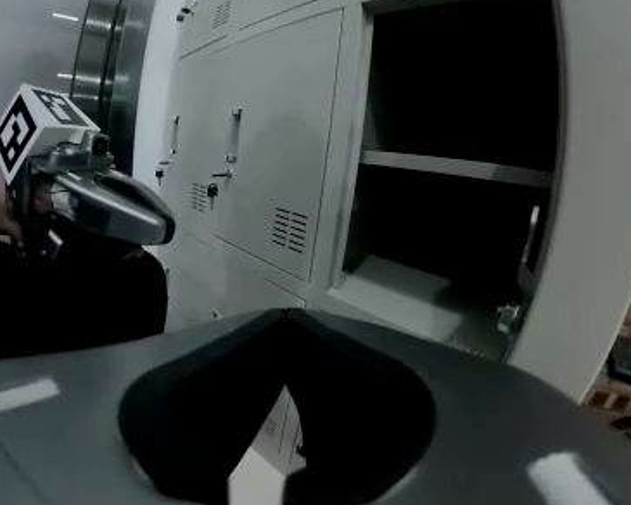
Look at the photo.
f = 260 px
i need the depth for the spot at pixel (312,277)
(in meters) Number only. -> 0.404
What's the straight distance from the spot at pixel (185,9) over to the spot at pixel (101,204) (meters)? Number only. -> 0.735
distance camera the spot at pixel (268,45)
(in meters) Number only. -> 0.368
